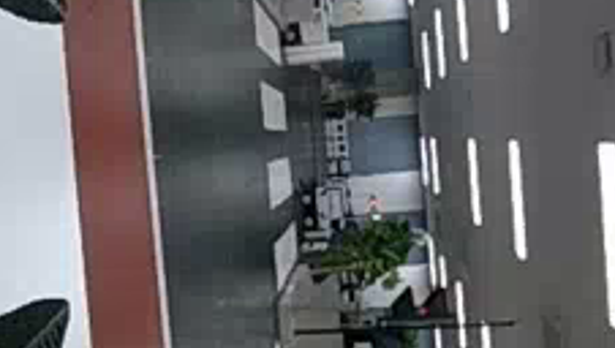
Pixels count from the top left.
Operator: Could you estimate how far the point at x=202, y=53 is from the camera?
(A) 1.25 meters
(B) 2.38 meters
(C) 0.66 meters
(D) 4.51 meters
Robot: D
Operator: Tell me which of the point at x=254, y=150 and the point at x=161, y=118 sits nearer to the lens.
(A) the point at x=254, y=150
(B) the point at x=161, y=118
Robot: B
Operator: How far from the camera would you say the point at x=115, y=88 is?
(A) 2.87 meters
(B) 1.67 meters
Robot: A
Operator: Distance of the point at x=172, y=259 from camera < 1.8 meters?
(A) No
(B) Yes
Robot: A
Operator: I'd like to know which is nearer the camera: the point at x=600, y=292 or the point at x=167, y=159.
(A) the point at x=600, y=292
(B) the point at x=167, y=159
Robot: B
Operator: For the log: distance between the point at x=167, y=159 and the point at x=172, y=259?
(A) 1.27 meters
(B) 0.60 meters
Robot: B
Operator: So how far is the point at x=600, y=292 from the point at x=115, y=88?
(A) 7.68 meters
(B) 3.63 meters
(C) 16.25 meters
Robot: B
